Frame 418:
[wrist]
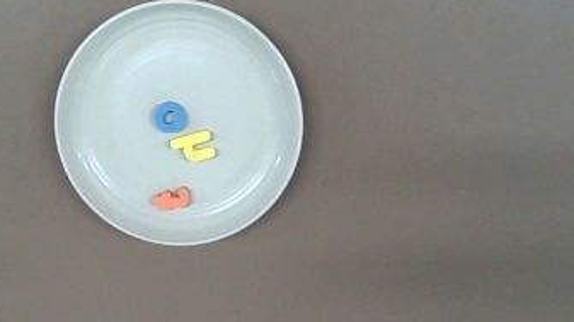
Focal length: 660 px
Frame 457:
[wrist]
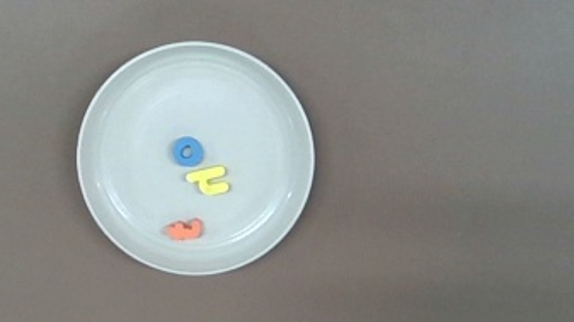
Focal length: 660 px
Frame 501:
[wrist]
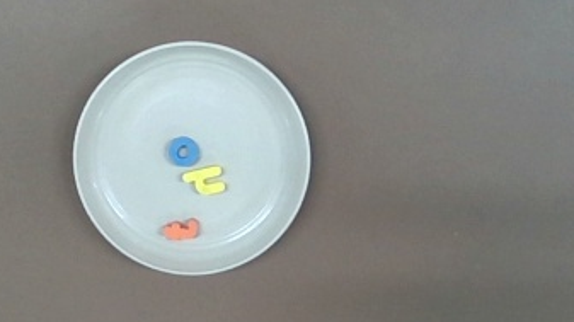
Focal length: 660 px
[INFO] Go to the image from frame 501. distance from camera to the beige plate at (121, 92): 56 centimeters
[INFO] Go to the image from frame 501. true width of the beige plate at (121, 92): 20 centimeters
